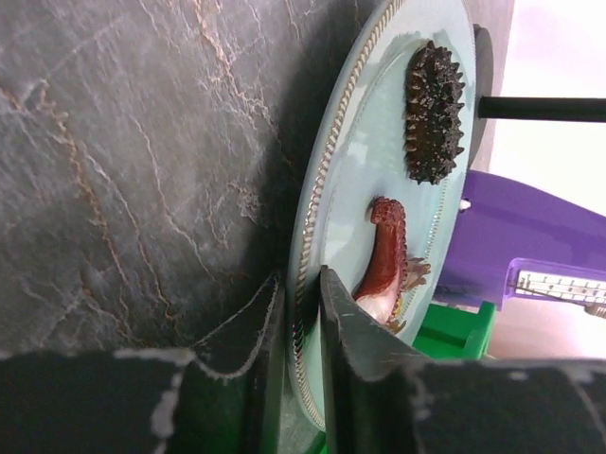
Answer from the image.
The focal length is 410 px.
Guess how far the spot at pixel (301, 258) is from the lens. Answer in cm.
~12.5 cm

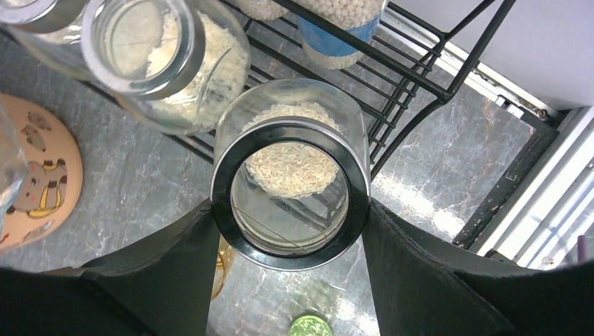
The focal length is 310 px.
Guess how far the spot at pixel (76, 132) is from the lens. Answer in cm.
~44.0 cm

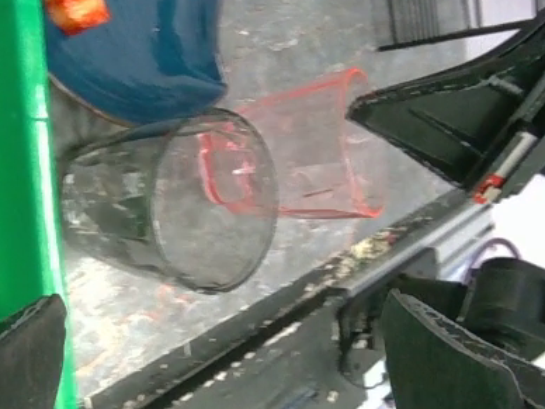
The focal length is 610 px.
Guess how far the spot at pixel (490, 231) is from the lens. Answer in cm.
~80.5 cm

